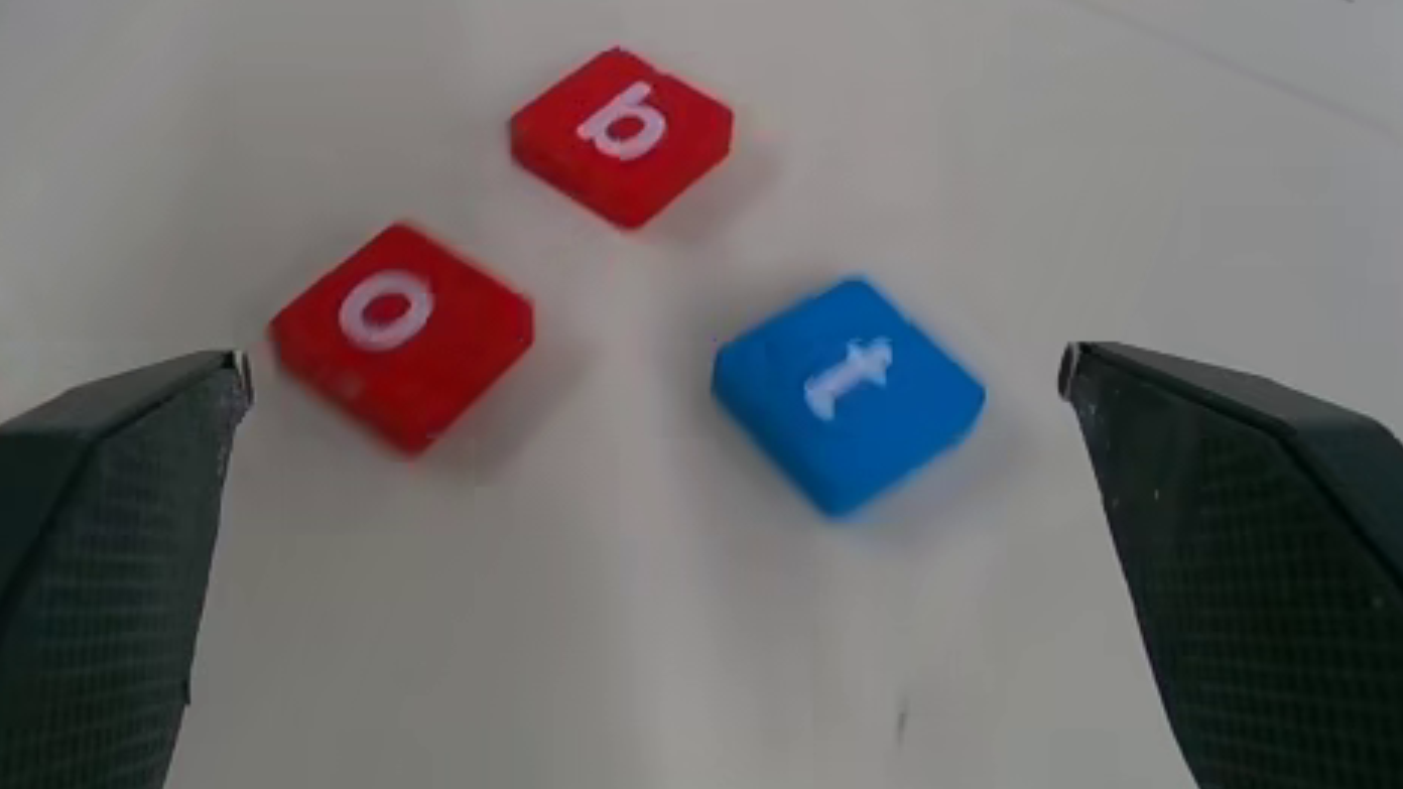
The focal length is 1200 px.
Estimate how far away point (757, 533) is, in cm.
17.7
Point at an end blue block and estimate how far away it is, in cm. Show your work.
Location: (839, 385)
Endpoints: (775, 314), (918, 466)
Span in pixels = sqrt((918 - 775)**2 + (466 - 314)**2) = 209 px
Physical span ~ 3.3 cm
Distance = focal length * physical span / span in pixels = 1200 * 3.3 / 209 = 18.9 cm
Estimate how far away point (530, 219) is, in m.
0.221
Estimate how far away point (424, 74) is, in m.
0.248
